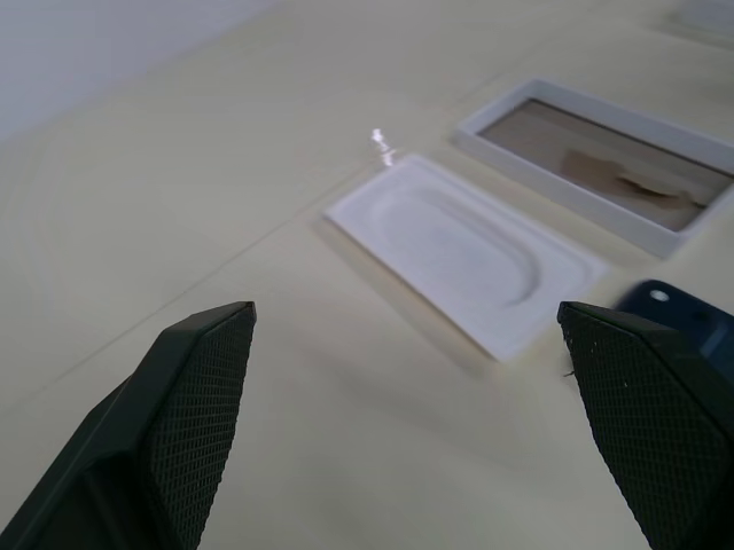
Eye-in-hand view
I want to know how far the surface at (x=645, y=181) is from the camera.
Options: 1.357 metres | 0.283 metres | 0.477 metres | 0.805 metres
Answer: 0.283 metres
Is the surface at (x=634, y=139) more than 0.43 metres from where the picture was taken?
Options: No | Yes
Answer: No
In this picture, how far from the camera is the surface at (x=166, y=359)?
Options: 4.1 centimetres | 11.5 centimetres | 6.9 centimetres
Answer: 6.9 centimetres
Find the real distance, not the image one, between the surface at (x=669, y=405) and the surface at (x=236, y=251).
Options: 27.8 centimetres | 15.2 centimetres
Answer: 27.8 centimetres
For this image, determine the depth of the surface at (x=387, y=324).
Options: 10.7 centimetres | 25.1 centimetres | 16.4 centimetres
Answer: 25.1 centimetres
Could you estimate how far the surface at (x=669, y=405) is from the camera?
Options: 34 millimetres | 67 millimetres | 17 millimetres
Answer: 67 millimetres
